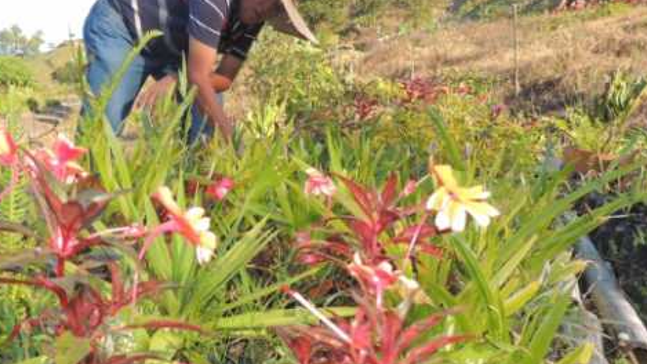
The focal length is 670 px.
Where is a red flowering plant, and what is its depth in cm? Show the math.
Pixel: (366, 222)
Opposite edges: (301, 233), (438, 230)
Size in the image = sqrt((438 - 301)^2 + (233 - 230)^2) = 137 px
Physical size ≈ 18.6 cm
Distance = focal length * physical size / size in the image = 670 * 18.6 / 137 = 91.0 cm
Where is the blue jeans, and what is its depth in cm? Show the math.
Pixel: (111, 59)
Opposite edges: (84, 21), (189, 142)
Size in the image = sqrt((189 - 84)^2 + (142 - 21)^2) = 160 px
Physical size ≈ 49.5 cm
Distance = focal length * physical size / size in the image = 670 * 49.5 / 160 = 207.3 cm
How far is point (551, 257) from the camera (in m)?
1.173
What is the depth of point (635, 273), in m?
1.598
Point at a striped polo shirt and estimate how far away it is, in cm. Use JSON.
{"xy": [185, 11], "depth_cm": 201.6}
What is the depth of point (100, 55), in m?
2.070
